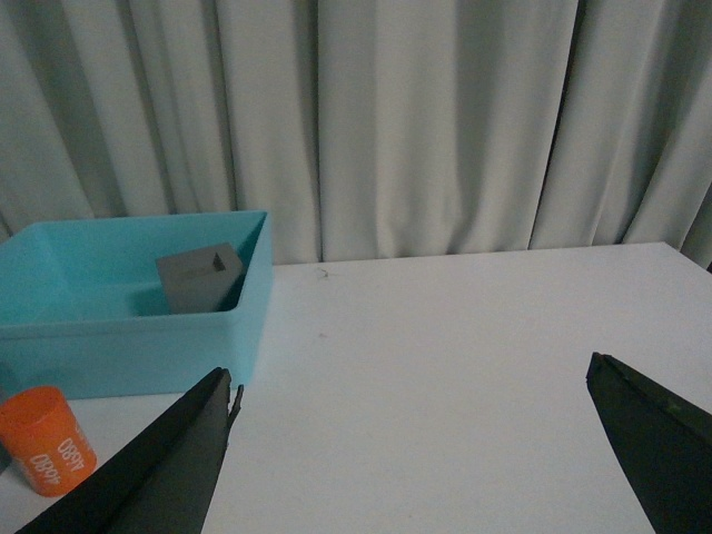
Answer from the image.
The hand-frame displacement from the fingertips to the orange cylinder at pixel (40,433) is 24.5 cm to the left, 19.9 cm down and 14.7 cm forward.
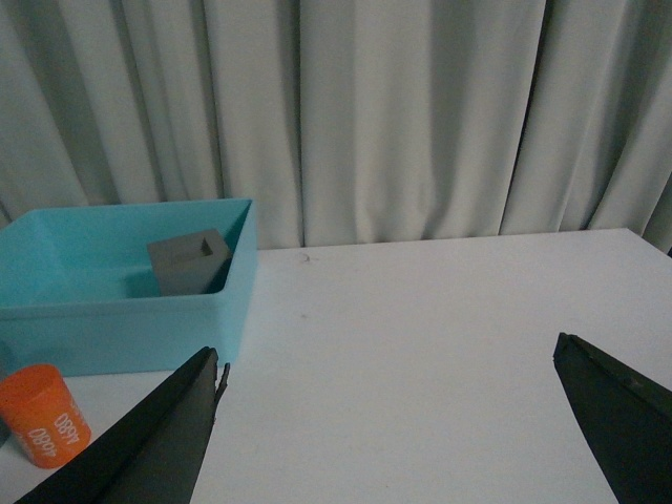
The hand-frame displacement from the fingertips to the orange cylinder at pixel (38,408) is 24.5 cm to the left, 19.9 cm down and 14.7 cm forward.
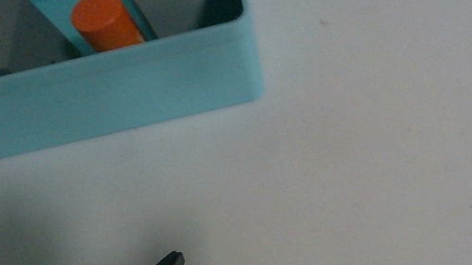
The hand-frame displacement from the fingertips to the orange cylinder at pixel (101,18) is 16.9 cm to the left, 2.6 cm up and 26.1 cm forward.
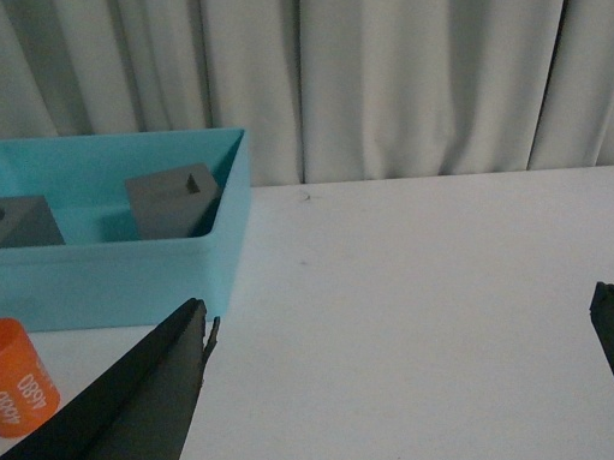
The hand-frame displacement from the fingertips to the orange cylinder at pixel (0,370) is 24.5 cm to the left, 20.0 cm down and 14.7 cm forward.
